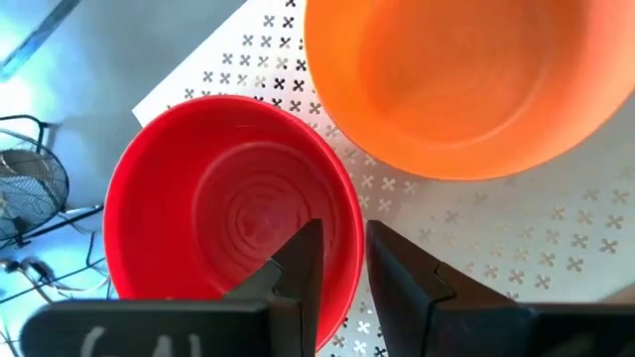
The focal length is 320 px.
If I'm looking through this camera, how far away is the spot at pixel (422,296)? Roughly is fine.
6 cm or so.
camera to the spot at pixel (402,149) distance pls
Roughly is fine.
Somewhere near 14 cm.
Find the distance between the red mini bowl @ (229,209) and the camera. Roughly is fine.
15 cm.
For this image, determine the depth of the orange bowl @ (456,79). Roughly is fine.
15 cm, roughly.
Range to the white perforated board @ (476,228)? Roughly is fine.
Approximately 16 cm.
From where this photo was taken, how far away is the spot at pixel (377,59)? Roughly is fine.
I'd estimate 15 cm.
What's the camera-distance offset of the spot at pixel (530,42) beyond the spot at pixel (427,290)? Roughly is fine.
Depth difference is 8 cm.
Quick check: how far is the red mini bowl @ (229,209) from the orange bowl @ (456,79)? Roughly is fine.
roughly 12 cm
